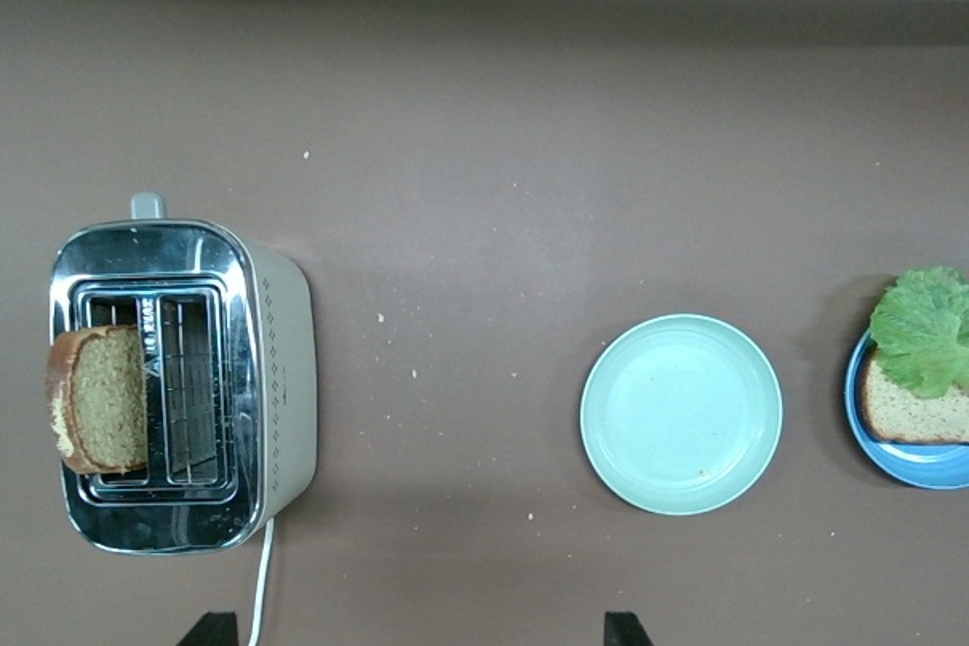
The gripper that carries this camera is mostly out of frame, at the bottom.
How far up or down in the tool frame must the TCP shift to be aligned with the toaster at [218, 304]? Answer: Go 3.9 in up.
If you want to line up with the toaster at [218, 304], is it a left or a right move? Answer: Should be left.
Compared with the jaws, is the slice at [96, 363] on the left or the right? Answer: It's left for the slice at [96, 363].
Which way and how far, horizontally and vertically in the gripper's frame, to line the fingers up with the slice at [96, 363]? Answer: It's 9.6 in left and 2.3 in up.
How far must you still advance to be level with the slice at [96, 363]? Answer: 10.5 in.
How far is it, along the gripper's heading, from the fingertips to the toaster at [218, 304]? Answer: Something like 11.4 in.
